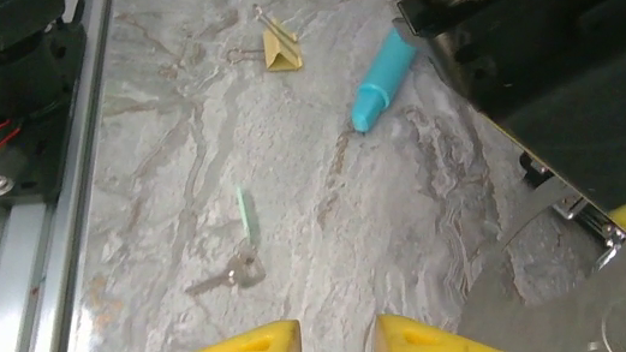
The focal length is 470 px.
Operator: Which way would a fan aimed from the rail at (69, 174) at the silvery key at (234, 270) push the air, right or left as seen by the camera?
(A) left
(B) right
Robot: (B)
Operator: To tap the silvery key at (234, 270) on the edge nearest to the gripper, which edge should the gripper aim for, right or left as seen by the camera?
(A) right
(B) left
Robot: (A)
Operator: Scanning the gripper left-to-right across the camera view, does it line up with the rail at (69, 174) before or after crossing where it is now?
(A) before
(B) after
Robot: (A)
